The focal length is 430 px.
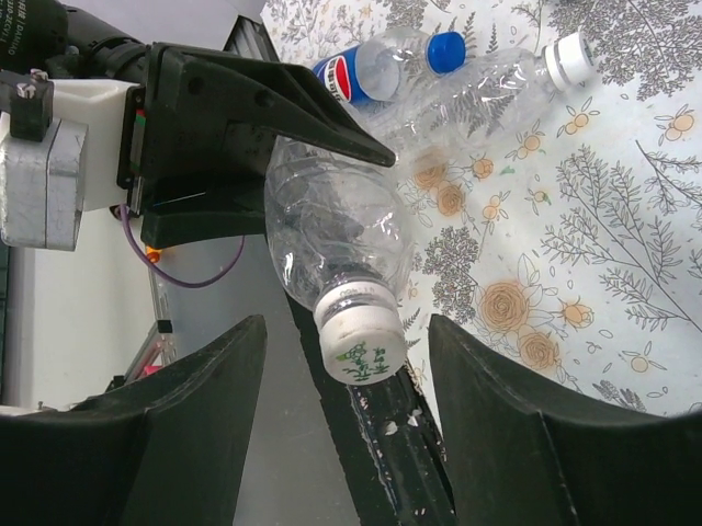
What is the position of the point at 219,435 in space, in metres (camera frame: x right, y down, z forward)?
(-0.029, 0.037, 0.094)

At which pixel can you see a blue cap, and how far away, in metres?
[444, 49], 0.344 metres

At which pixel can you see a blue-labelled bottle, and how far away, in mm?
(351, 75), 406 mm

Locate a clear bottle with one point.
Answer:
(494, 92)

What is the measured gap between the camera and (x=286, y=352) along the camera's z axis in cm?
55.1

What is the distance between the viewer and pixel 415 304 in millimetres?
401

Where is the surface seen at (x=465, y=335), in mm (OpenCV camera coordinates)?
(31, 18, 117)

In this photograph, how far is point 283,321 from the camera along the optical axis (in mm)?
562

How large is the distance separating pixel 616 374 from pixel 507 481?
0.248m

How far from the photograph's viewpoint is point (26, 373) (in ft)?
7.292

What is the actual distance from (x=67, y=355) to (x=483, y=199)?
2639 millimetres

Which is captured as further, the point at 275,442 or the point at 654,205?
the point at 275,442

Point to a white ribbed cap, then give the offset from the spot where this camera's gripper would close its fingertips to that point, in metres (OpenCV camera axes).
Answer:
(570,60), offset (0.139, -0.149, 0.118)

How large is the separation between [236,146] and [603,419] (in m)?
0.225

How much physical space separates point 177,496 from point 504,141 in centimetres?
34.3

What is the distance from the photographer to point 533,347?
12.39 inches

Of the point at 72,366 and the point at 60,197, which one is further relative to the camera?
the point at 72,366

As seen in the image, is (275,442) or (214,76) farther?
(275,442)

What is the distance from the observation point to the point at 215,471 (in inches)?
3.62

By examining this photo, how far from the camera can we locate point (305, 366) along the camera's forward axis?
520 millimetres

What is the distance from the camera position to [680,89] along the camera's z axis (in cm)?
26.0
